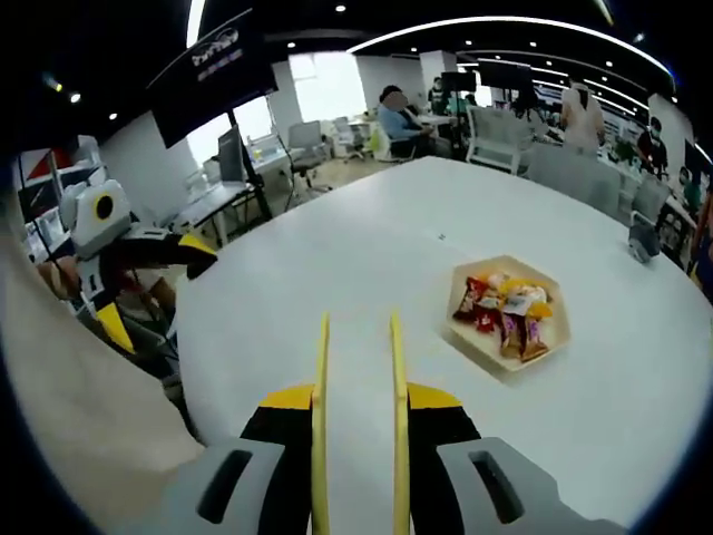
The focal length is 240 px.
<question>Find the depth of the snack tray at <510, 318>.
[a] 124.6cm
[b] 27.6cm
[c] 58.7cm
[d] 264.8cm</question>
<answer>b</answer>
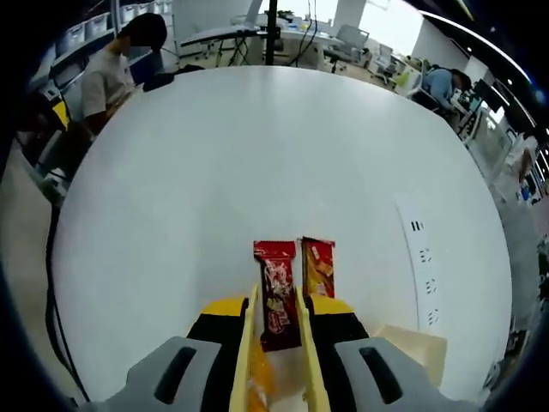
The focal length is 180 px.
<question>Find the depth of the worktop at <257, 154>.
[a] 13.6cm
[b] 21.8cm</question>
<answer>b</answer>
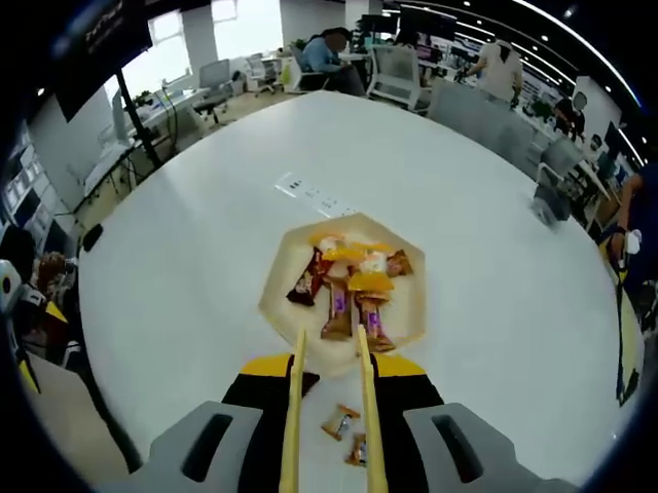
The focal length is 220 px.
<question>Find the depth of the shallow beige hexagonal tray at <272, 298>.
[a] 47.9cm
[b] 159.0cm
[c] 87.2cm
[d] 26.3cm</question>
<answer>d</answer>
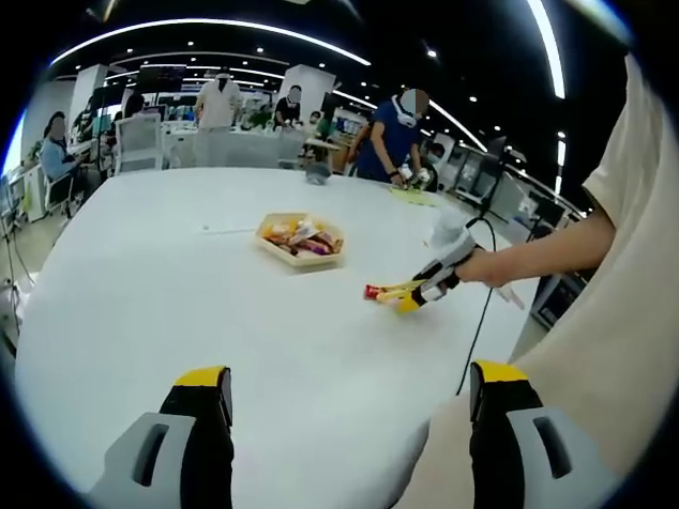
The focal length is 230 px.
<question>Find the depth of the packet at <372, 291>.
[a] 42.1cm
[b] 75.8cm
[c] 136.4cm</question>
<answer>a</answer>
